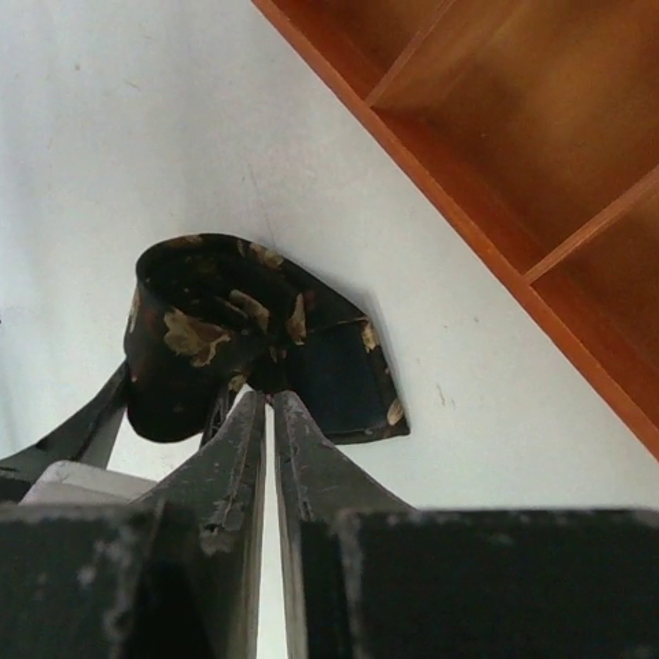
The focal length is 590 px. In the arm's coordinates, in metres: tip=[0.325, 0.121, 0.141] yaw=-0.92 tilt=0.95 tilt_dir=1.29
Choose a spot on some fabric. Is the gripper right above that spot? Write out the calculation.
Fabric: at (238, 321)
Going straight down, the gripper lands at: (472, 328)
Offset right in the picture ≈ -0.100 m
Offset up in the picture ≈ -0.002 m
Picture right, in the arm's axes = (cos(yaw), sin(yaw)) = (cos(-0.92), sin(-0.92)) = (0.606, -0.796)
Picture up, in the arm's axes = (-sin(yaw), cos(yaw)) = (0.796, 0.606)
Move = offset right · picture right + offset up · picture up = -0.100 · (0.606, -0.796) + (-0.002) · (0.796, 0.606) = (-0.062, 0.078) m
Goal = tip + move = (0.325, 0.121) + (-0.062, 0.078) = (0.263, 0.199) m
Distance to move = √((-0.062)² + 0.078²) = 0.100 m
Lined up (within 0.02 m)? 0.100 ≥ 0.02, so no
